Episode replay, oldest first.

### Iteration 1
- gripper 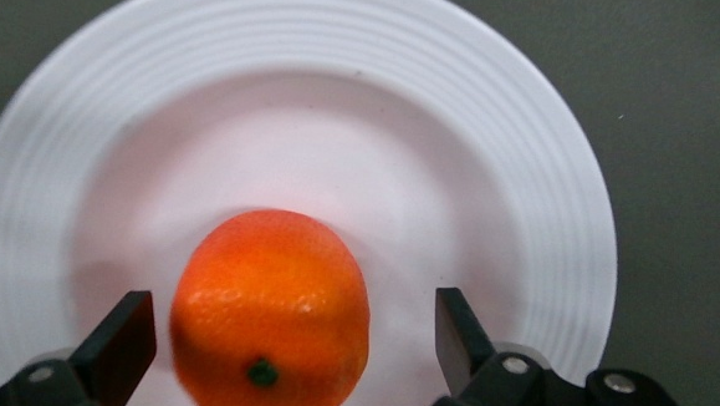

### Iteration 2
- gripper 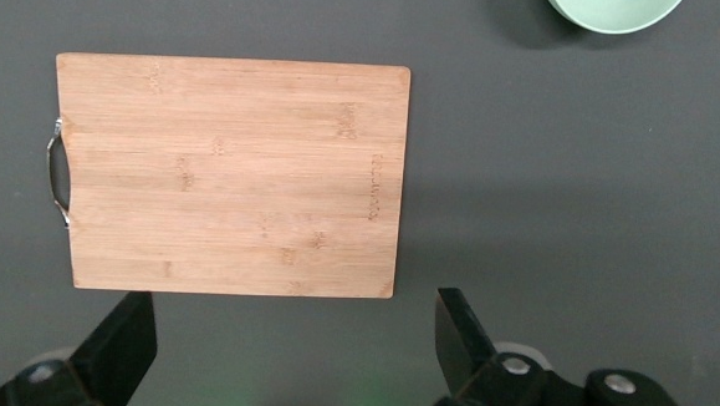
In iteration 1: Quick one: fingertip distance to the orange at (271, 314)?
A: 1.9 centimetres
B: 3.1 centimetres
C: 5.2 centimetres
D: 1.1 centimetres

B

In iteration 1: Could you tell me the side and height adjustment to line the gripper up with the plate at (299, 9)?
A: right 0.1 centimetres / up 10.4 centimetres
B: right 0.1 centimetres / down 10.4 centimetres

A

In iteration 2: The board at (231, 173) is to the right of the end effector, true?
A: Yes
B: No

B

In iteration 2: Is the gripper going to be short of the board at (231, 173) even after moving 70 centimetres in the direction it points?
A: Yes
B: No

B

